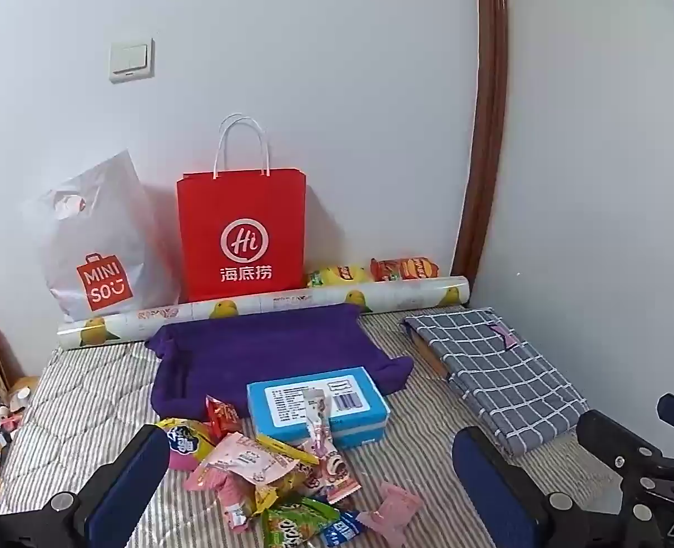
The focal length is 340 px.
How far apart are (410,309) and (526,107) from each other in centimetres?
56.8

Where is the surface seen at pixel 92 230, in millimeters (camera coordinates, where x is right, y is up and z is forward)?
(-391, 88, 450)

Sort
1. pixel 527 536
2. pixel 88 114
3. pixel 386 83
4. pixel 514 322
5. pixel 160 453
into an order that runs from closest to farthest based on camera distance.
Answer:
pixel 527 536 < pixel 160 453 < pixel 88 114 < pixel 386 83 < pixel 514 322

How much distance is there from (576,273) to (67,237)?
94.9 centimetres

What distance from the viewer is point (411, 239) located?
0.863 meters

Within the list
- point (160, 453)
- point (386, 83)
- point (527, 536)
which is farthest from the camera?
point (386, 83)

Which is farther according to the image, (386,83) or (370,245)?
(370,245)

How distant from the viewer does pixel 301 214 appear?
61.8 centimetres

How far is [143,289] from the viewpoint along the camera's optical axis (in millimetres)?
537

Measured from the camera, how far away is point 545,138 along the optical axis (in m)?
0.619

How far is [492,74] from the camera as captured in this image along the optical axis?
2.263 feet

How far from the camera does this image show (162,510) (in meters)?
0.260

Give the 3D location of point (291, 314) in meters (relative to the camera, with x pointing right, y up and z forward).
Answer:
(-0.082, -0.073, 0.614)

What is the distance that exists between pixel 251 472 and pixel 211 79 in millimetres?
651

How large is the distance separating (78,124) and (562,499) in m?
0.786

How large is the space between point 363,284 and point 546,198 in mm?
461

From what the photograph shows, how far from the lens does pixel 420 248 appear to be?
0.884m

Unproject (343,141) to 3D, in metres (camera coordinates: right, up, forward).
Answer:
(0.017, 0.288, 0.699)

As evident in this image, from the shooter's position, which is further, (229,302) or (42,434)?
(229,302)

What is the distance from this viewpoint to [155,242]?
1.824 feet

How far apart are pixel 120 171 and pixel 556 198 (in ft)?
2.725

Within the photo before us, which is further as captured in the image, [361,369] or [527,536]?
[361,369]

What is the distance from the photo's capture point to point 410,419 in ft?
1.426
